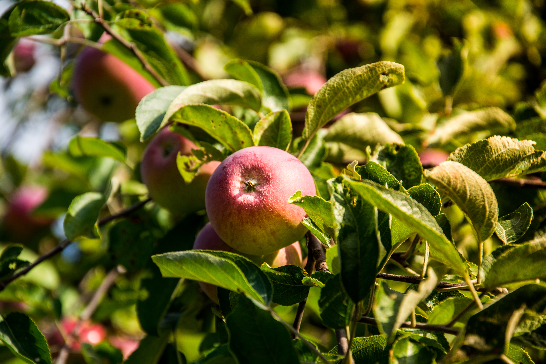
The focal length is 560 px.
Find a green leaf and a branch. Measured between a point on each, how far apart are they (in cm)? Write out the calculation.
Green leaf: at (357, 242), depth ≈ 31.1 cm
Branch: at (417, 326), depth ≈ 32.3 cm
Difference in the image plane ≈ 6.2 cm
Depth difference = 32.3 − 31.1 = 1.2 cm
Straight-line distance = √(difference in the image plane² + depth difference²) = √(6.2² + 1.2²) = 6.3 cm
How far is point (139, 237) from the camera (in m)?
0.534
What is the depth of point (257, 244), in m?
0.361
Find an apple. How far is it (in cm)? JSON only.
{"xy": [257, 199], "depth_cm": 35.7}
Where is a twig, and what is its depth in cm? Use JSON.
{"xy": [304, 302], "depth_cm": 36.3}
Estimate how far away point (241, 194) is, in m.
0.360
